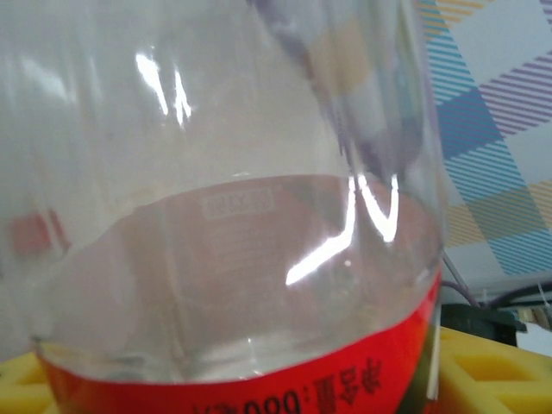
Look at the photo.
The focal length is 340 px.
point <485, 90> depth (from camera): 455 millimetres
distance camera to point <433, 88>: 479 millimetres
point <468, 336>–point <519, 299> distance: 671 millimetres
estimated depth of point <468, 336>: 77 millimetres
